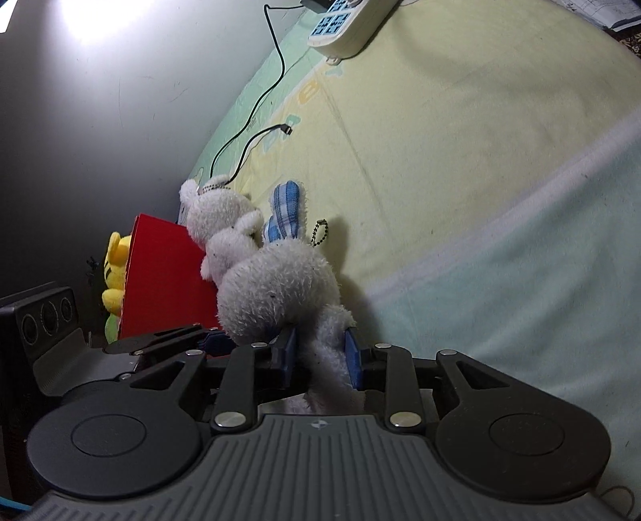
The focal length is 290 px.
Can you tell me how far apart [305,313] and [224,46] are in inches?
24.10

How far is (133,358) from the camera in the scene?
0.519ft

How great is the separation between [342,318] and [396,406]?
7.8 cm

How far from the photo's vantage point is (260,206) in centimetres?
34.3

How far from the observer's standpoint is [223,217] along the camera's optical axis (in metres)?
0.304

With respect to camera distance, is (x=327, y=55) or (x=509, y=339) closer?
(x=509, y=339)

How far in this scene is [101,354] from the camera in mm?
157

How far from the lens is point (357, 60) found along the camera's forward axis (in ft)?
0.872

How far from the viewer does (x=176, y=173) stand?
0.756m

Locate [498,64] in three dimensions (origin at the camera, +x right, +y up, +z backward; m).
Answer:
(0.118, 0.130, -0.140)

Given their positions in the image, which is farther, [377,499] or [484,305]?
[484,305]

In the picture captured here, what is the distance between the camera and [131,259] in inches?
11.38

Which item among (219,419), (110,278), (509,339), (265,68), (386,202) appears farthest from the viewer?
(265,68)

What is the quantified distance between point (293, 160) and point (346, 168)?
3.65 inches

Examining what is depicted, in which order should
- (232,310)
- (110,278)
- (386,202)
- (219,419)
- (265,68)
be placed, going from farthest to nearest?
(265,68)
(110,278)
(386,202)
(232,310)
(219,419)

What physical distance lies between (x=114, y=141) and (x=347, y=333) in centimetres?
80.7

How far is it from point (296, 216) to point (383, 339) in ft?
0.328

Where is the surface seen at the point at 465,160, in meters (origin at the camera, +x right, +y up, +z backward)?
(0.085, 0.058, -0.155)

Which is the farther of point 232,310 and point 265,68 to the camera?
point 265,68

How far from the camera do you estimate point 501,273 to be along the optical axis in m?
0.127

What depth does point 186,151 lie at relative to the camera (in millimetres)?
699

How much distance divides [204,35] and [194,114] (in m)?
0.205

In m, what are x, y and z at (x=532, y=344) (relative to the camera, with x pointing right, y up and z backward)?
(0.096, -0.038, -0.106)
